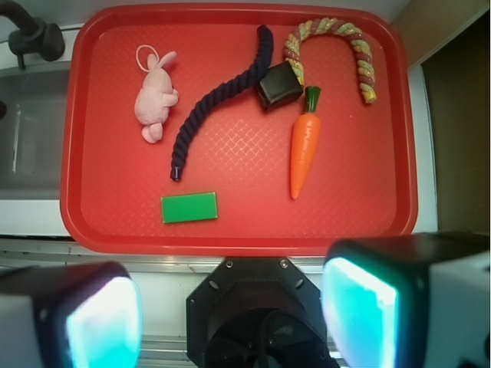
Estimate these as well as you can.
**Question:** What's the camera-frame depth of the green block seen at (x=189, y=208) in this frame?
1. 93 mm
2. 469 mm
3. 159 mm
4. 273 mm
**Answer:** 4.

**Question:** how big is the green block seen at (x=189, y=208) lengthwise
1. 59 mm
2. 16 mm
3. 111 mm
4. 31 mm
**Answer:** 1.

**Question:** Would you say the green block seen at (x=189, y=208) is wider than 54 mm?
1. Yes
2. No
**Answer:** 2.

